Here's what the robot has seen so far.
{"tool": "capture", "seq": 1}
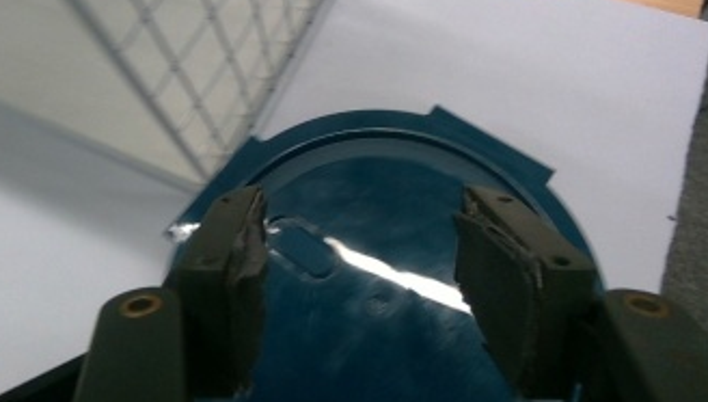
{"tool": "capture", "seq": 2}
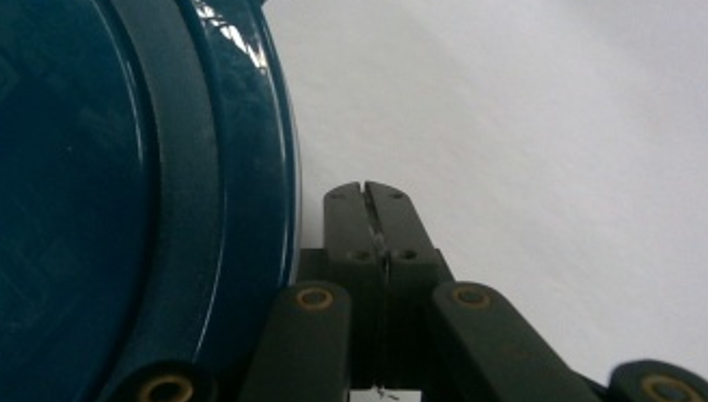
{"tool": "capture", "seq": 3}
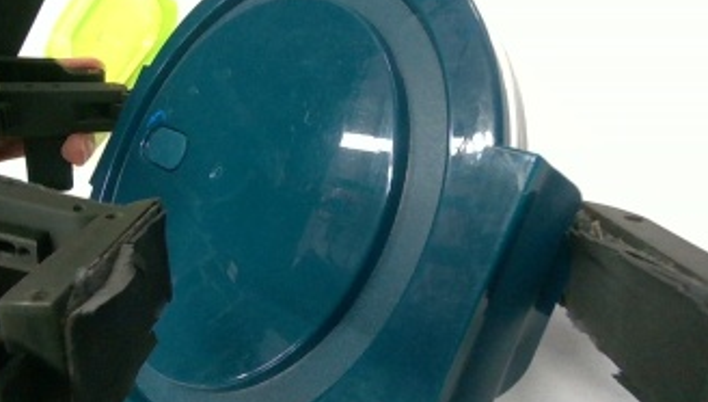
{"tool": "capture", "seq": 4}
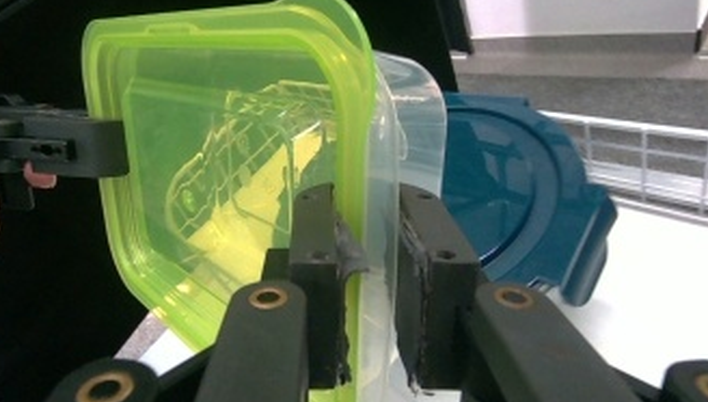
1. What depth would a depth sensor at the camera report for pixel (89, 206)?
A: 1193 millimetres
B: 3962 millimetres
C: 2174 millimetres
A: 1193 millimetres
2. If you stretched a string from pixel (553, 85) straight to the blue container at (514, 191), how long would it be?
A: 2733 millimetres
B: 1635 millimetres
B: 1635 millimetres
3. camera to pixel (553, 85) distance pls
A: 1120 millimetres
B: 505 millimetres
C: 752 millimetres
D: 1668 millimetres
D: 1668 millimetres
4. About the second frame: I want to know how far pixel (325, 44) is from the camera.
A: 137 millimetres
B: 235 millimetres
A: 137 millimetres
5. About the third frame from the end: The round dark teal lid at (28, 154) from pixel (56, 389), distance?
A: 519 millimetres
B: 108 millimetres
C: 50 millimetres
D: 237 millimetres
C: 50 millimetres
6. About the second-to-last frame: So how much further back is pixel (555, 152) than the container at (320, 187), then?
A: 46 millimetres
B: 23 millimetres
A: 46 millimetres
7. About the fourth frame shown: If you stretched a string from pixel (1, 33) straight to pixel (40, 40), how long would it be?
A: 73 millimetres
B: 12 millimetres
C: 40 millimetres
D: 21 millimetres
A: 73 millimetres
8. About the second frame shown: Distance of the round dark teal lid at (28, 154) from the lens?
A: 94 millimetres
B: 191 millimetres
A: 94 millimetres
